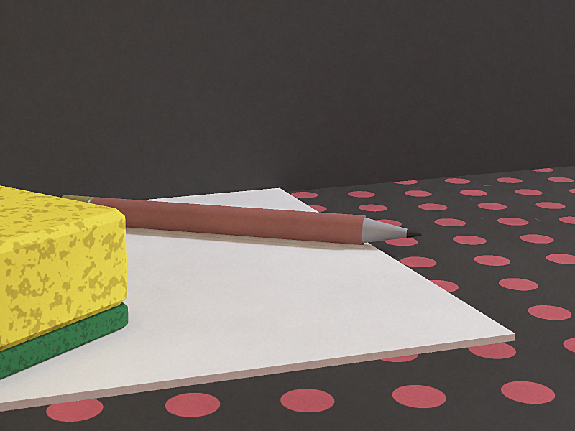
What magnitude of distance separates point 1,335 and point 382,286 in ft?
0.368

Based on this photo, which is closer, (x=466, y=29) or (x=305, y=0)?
(x=305, y=0)

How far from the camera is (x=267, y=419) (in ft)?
0.619

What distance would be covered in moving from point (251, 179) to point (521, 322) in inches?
6.53

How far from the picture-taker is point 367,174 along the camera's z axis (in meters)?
0.409

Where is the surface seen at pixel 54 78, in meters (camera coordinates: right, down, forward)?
(-0.086, -0.051, 0.342)

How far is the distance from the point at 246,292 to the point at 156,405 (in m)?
0.070

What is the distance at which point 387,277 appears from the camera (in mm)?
275

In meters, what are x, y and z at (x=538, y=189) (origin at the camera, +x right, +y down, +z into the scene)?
(0.110, -0.011, 0.405)

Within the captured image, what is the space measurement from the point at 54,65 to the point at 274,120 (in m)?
0.092

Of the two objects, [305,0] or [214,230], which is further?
[305,0]

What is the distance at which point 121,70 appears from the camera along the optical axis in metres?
0.351

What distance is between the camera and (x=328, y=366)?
21.5cm

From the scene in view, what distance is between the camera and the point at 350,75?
39.4cm

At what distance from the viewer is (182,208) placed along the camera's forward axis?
317 mm

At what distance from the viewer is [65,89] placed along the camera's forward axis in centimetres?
34.4

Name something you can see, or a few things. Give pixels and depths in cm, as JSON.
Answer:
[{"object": "pen", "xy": [251, 221], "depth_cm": 31.1}]

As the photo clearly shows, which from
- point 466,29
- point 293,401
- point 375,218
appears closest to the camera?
point 293,401
